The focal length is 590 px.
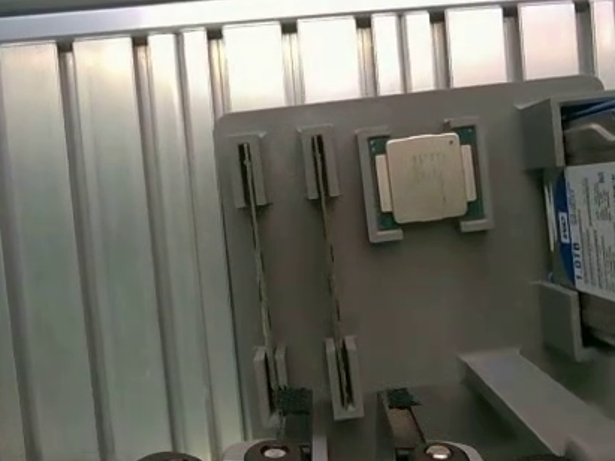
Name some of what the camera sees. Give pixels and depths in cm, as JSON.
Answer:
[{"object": "grey holder", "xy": [442, 304], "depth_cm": 31.2}]

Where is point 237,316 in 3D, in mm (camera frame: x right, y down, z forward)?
(-37, 46, 317)

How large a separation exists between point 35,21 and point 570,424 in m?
0.32

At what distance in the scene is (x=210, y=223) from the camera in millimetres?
319

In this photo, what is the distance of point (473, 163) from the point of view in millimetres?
300

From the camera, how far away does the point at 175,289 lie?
0.32 meters

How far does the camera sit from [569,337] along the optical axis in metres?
0.28

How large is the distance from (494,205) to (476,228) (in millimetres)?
20

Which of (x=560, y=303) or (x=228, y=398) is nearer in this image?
(x=560, y=303)

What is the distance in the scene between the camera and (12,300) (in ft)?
1.05

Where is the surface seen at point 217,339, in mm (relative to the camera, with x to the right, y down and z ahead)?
(-49, 59, 322)

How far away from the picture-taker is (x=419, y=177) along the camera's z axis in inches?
11.62

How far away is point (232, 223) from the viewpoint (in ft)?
1.03

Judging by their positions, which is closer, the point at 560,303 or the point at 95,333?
the point at 560,303

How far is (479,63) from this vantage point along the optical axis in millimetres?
314

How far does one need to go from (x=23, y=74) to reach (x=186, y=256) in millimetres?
130

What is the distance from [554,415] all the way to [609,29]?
213 mm
